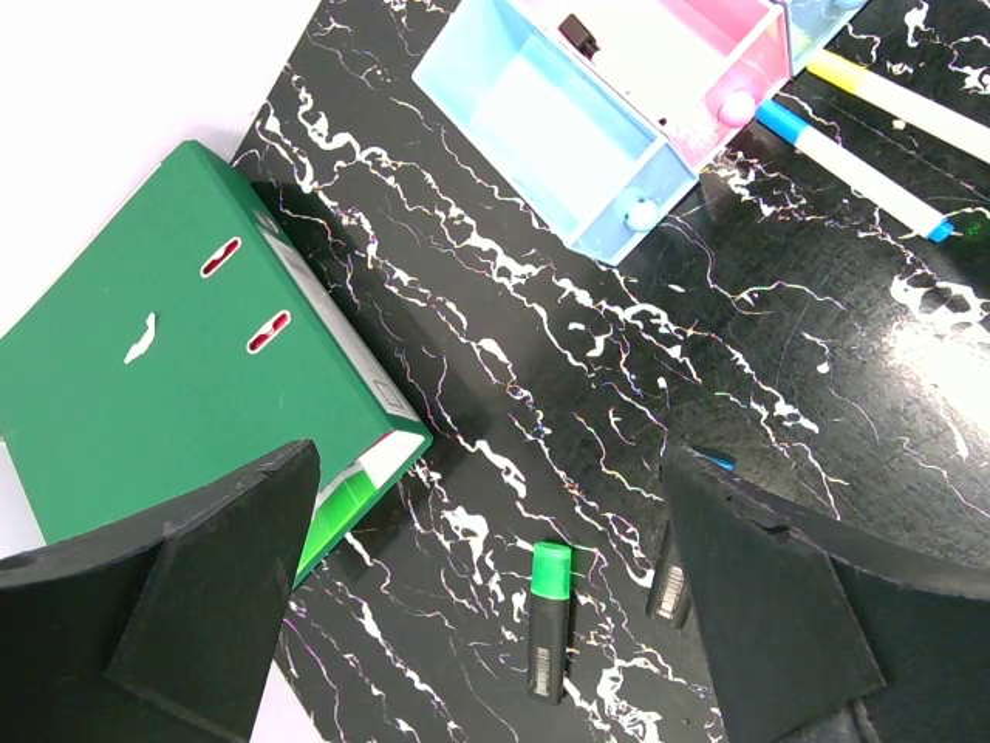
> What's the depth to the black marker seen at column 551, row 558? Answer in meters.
About 0.393 m from the camera.
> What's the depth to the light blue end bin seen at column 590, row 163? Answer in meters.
About 0.400 m from the camera.
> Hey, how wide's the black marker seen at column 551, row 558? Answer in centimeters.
Roughly 2.5 cm.
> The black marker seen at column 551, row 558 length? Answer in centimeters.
I'd guess 10.5 cm.
